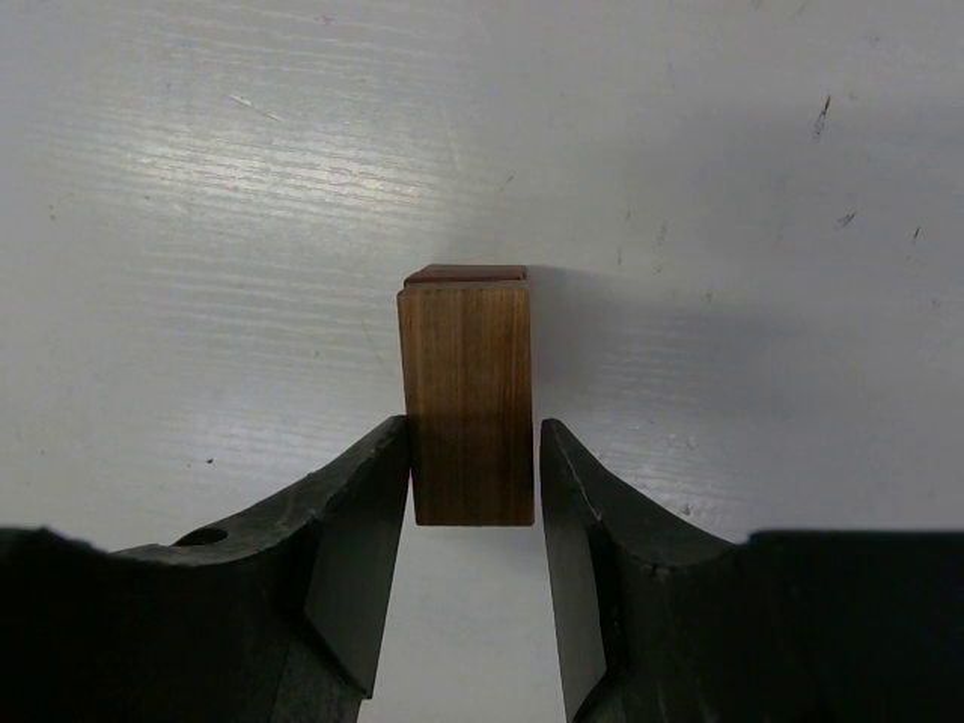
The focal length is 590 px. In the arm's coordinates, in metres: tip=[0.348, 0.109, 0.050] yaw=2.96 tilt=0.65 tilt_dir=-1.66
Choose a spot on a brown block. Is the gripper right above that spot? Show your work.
Brown block: at (463, 315)
Going straight down, the gripper lands at: (472, 432)
Gap right in the picture ≈ -0.001 m
Gap up in the picture ≈ 0.030 m
Picture right, in the arm's axes = (cos(yaw), sin(yaw)) = (cos(2.96), sin(2.96)) = (-0.984, 0.181)
Picture up, in the arm's axes = (-sin(yaw), cos(yaw)) = (-0.181, -0.984)
Move = gap right × picture right + gap up × picture up = -0.001 × (-0.984, 0.181) + 0.030 × (-0.181, -0.984) = (-0.004, -0.030) m
Goal = tip + move = (0.348, 0.109) + (-0.004, -0.030) = (0.344, 0.079) m
Distance to move = √((-0.004)² + (-0.030)²) = 0.030 m
Lined up (within 0.02 m)? 0.030 ≥ 0.02, so no
